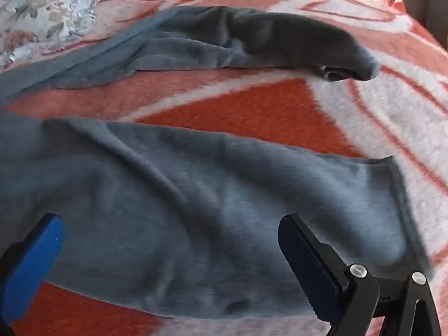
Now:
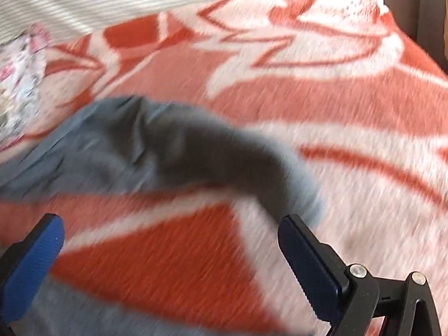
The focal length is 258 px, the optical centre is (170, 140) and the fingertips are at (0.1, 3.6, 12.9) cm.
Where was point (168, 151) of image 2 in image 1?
[256, 36]
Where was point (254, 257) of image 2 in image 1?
[331, 112]
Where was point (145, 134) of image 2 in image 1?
[230, 27]
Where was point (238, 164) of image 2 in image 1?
[318, 43]
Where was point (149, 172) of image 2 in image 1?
[237, 51]
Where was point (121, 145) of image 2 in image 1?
[204, 37]
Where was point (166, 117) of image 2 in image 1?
[253, 15]
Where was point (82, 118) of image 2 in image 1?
[157, 22]
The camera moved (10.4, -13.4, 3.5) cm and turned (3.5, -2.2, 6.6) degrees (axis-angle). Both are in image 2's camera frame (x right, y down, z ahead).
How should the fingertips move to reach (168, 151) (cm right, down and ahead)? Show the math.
Same point in image 1: (256, 36)
Lens distortion: too large to triangulate
Depth by eye ≈ 25.7 cm
Right of the camera = (x − centre x) × depth ÷ focal length = (168 − 170) × 25.7 ÷ 258 = -0.2 cm
Down from the camera = (y − centre y) × depth ÷ focal length = (151 − 140) × 25.7 ÷ 258 = 1.1 cm
From the fingertips = (right, down, depth) − fingertips = (-0.2, 1.1, 25.7) − (0.1, 3.6, 12.9) = (-0.3, -2.5, 12.8) cm
Between the fingers? no
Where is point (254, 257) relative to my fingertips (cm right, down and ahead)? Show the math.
Same point in image 1: (331, 112)
Lens distortion: too large to triangulate
Depth by eye ≈ 19.1 cm
Right of the camera ≈ 7.0 cm
Down from the camera ≈ 9.8 cm
From the fingertips = (right, down, depth) − fingertips = (7.0, 9.8, 19.1) − (0.1, 3.6, 12.9) = (6.9, 6.2, 6.2) cm
Between the fingers? no
